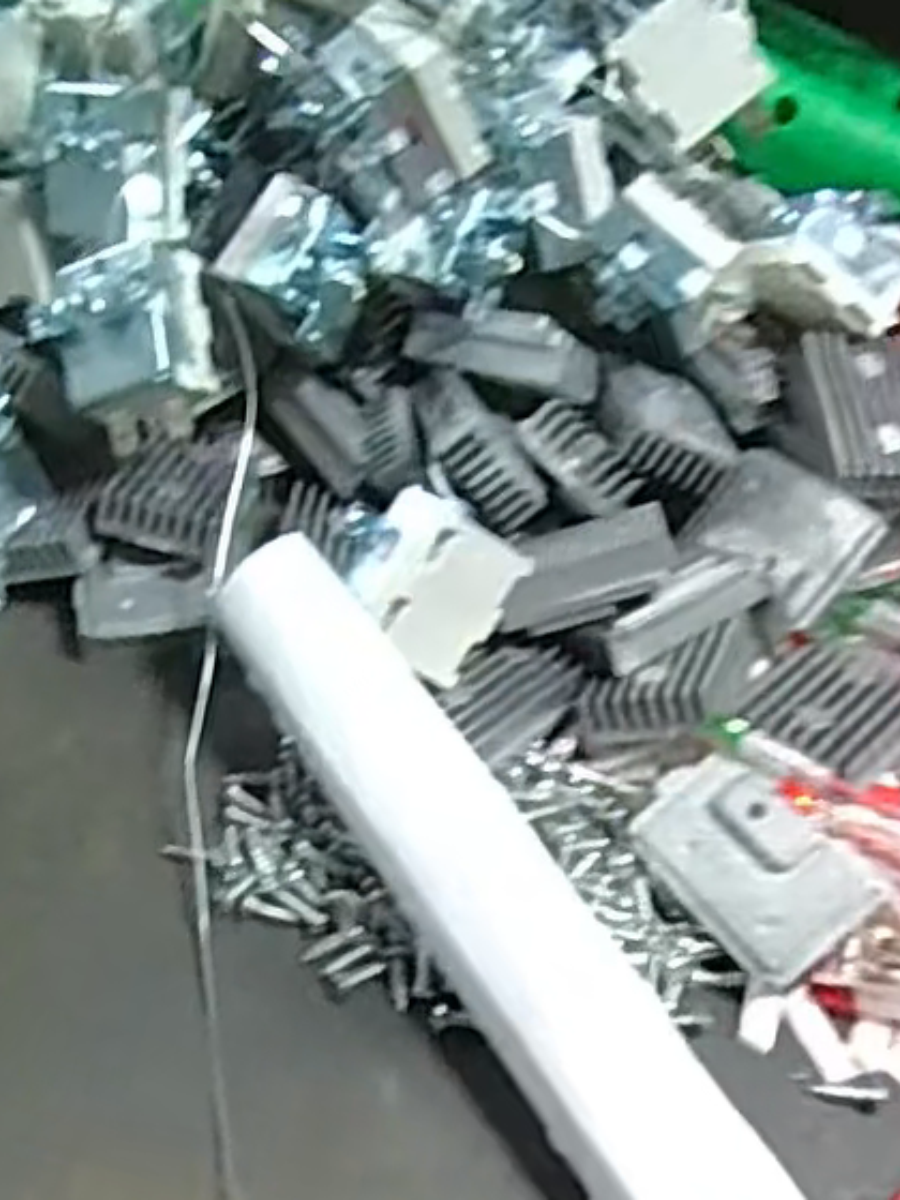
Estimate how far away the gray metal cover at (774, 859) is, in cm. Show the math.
Edges: (669, 775), (834, 951)
Real size ≈ 5.1 cm
Apparent size = √((834 − 669)² + (951 − 775)²) = 241 px
Focal length ≈ 1300 px
Depth = focal length × real size / apparent size = 1300 × 5.1 / 241 = 27.5 cm
